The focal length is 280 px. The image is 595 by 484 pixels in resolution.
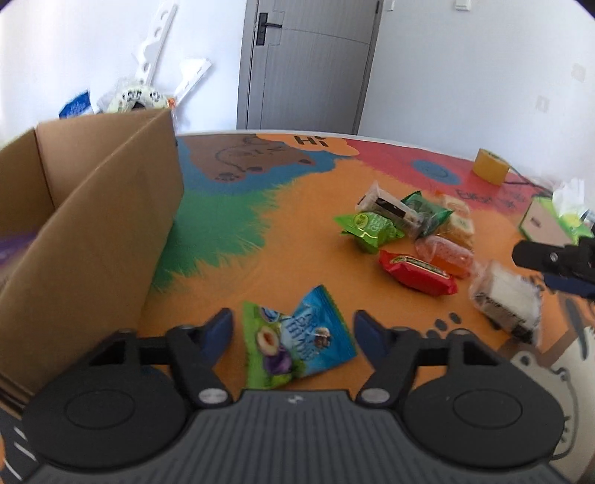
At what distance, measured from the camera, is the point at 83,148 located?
0.173m

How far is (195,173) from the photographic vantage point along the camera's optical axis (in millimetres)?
302

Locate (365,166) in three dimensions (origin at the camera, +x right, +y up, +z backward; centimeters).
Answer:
(10.1, 11.7, -37.1)

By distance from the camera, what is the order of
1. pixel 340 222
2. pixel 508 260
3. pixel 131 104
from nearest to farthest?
pixel 340 222
pixel 508 260
pixel 131 104

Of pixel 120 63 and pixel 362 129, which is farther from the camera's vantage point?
pixel 362 129

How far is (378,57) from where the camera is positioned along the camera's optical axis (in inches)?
56.31

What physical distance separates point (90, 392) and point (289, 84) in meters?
1.881

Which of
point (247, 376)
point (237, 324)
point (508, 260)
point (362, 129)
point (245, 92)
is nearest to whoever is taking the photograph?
point (247, 376)

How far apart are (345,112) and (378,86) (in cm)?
32.9

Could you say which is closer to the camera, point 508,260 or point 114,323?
point 114,323

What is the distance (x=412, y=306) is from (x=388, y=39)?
5.933ft

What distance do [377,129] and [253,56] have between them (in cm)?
91.0

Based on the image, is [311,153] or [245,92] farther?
[245,92]

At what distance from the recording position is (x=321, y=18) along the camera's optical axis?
1286 millimetres

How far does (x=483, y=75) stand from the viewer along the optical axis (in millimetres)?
723

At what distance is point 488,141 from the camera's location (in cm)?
79.3

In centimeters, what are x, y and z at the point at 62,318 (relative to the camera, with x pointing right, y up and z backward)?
(-7.9, -2.3, -6.7)

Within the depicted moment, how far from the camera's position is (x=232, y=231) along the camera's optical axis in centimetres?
22.9

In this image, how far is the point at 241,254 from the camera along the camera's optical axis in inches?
8.27

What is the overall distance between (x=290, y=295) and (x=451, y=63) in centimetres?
130.2

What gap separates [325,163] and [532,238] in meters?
0.322

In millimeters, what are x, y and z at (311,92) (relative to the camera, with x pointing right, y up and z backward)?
(113, 1049, -1636)

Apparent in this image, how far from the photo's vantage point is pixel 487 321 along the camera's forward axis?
0.596 ft
